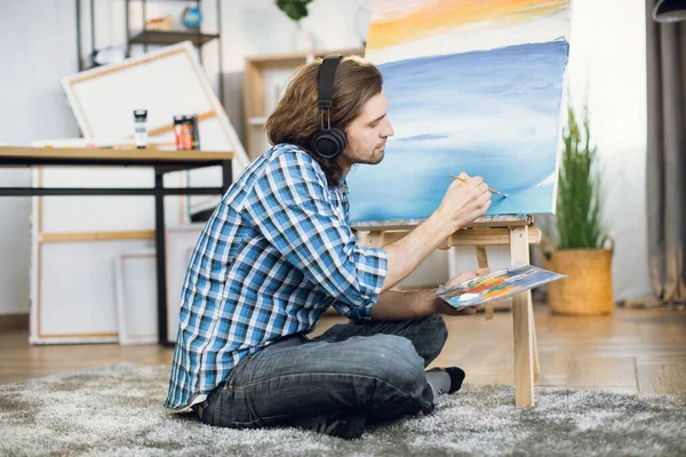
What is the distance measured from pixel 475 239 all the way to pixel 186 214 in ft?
7.27

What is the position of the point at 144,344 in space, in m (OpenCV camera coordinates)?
(-0.85, 0.50, 3.64)

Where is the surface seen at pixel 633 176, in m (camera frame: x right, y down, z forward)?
(1.55, -0.28, 4.54)

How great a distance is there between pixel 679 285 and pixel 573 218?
651mm

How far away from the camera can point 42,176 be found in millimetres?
3814

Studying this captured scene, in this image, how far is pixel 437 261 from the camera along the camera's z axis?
4957 mm

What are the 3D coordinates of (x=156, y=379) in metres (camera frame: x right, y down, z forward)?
(-0.56, 0.45, 2.55)

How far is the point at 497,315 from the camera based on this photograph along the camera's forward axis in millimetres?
4199

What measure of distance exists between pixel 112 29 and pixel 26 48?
474mm

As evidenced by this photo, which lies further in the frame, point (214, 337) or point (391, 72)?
point (391, 72)

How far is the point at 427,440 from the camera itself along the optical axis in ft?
5.27

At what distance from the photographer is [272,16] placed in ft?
16.3

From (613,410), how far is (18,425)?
130cm

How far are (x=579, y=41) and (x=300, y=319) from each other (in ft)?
10.8

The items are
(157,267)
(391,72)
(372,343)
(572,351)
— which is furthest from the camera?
(157,267)

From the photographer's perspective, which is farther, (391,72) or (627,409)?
(391,72)

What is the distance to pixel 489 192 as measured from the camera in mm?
1918

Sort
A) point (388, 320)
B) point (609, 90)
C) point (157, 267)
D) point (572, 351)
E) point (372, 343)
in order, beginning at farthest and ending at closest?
point (609, 90), point (157, 267), point (572, 351), point (388, 320), point (372, 343)

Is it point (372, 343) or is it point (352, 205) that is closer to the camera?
point (372, 343)

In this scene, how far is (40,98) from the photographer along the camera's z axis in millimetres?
4520

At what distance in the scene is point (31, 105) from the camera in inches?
177

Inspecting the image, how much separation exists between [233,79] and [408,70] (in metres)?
2.79

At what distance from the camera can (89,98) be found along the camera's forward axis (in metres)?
4.23
